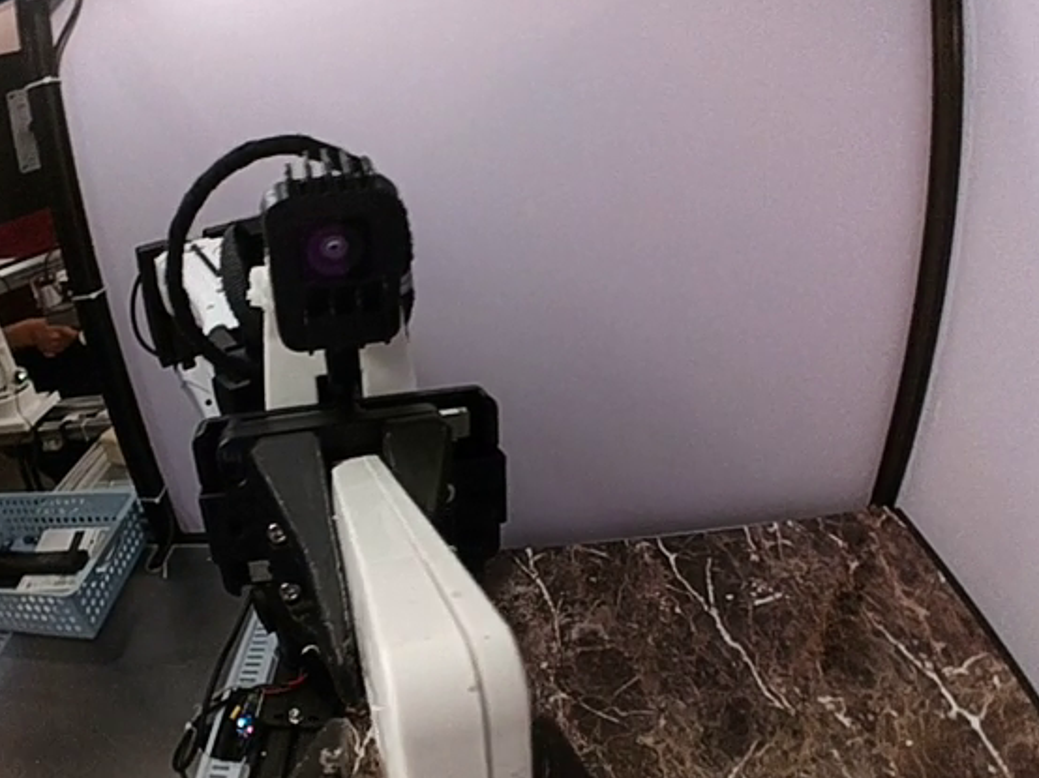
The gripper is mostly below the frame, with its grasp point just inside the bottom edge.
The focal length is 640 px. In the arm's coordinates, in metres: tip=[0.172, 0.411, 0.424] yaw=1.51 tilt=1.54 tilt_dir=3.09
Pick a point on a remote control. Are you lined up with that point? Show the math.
Remote control: at (419, 625)
Going straight down, the gripper lands at: (438, 745)
Error right in the picture ~ -0.001 m
Error up in the picture ~ -0.001 m
Picture right, in the arm's axes = (cos(yaw), sin(yaw)) = (cos(1.51), sin(1.51)) = (0.061, 0.998)
Picture up, in the arm's axes = (-sin(yaw), cos(yaw)) = (-0.998, 0.061)
Move = error right * picture right + error up * picture up = -0.001 * (0.061, 0.998) + (-0.001) * (-0.998, 0.061) = (0.001, -0.001) m
Target = tip + move = (0.172, 0.411) + (0.001, -0.001) = (0.173, 0.410) m
Length of the move = sqrt(0.001**2 + (-0.001)**2) = 0.001 m
Lined up (within 0.02 m)? 0.001 < 0.02, so yes
